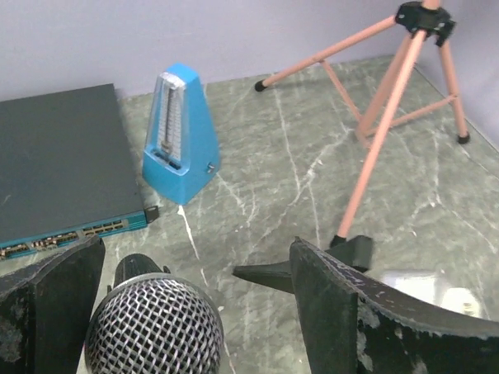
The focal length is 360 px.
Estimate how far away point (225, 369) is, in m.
0.436
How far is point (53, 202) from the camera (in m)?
0.506
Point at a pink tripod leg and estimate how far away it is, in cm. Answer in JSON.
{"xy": [379, 26], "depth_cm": 48.6}
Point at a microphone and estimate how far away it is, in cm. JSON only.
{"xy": [153, 342], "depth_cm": 11.3}
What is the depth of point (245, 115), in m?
0.686
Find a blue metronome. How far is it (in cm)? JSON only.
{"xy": [181, 152], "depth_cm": 50.8}
